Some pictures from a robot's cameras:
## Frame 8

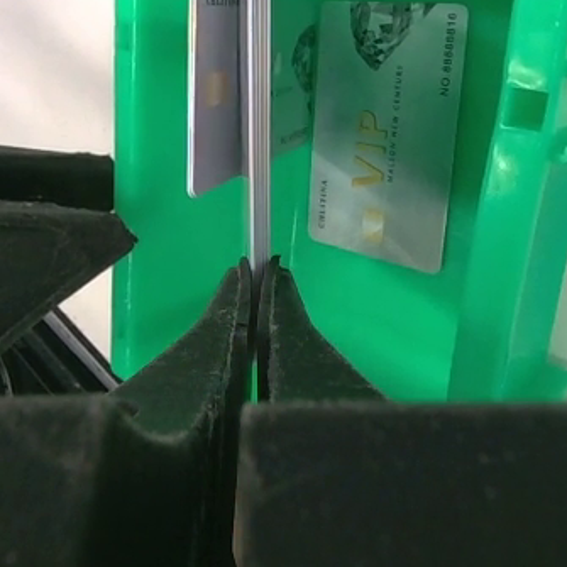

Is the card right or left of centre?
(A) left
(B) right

(B) right

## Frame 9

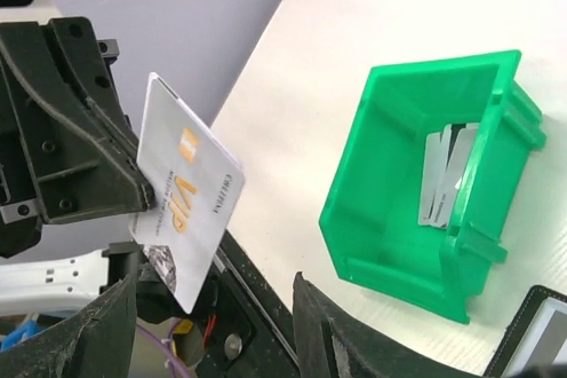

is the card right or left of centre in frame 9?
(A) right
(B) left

(B) left

